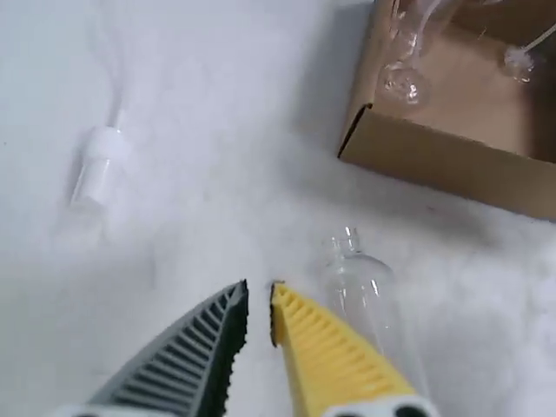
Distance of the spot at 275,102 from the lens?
0.248 m.

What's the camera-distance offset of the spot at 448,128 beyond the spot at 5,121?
0.045 m.

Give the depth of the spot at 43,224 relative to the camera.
0.200 m.

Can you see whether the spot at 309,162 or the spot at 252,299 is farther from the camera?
The spot at 309,162.

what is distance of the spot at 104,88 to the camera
0.239 m.

